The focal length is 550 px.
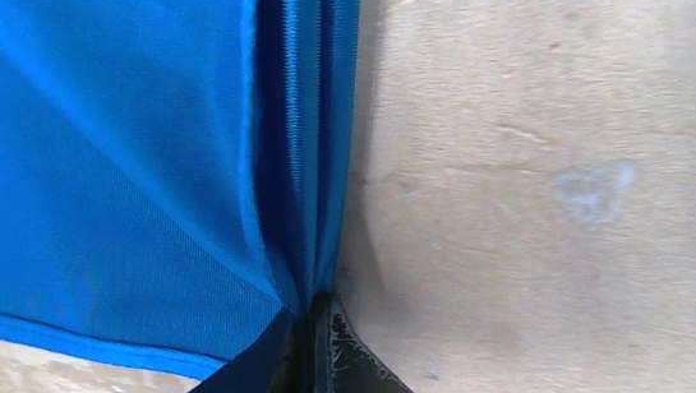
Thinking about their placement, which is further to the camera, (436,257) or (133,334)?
(133,334)

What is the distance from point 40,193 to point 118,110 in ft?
0.13

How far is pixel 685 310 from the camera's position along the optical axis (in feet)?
0.43

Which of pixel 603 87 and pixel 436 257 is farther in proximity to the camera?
pixel 436 257

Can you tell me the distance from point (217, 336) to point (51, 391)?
7.9 centimetres

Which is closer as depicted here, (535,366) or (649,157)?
(649,157)

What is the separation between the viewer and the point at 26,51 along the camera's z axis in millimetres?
135

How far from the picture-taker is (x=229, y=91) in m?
0.13

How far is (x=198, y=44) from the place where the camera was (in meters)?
0.13

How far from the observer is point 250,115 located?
0.13 metres

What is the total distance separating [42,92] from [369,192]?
0.286ft

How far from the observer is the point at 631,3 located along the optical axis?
0.359 ft

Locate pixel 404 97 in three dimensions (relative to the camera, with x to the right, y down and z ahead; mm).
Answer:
(13, -22, 126)

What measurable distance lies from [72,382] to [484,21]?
0.566 feet

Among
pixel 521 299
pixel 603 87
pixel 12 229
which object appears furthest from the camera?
pixel 12 229

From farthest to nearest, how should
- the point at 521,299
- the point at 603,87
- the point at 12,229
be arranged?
the point at 12,229
the point at 521,299
the point at 603,87

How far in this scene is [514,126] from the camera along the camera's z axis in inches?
4.84

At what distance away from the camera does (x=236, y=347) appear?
155 millimetres

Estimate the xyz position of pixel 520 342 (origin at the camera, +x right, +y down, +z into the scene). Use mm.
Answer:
(45, 38, 143)

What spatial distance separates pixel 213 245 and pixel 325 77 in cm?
5.4

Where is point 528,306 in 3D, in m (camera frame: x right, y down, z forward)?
(0.046, 0.028, 0.138)

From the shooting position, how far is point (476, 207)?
0.13 meters

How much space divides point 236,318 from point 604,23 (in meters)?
0.12
